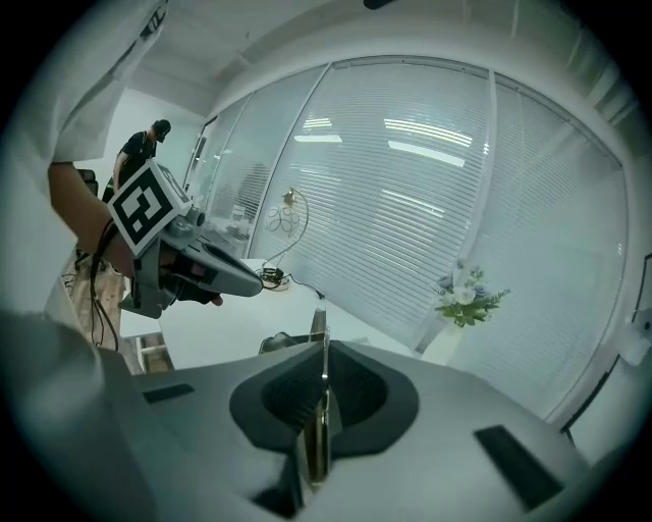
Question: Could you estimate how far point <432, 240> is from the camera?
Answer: Point <432, 240> sits about 51.3 centimeters away.

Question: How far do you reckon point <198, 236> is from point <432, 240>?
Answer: That's roughly 66.7 centimeters.

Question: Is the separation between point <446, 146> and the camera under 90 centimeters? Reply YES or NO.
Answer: YES

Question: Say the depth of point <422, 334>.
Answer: Point <422, 334> sits about 51.6 centimeters away.

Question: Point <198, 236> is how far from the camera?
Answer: The depth is 17.0 centimeters.

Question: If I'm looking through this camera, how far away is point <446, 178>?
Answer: Approximately 46.8 centimeters.

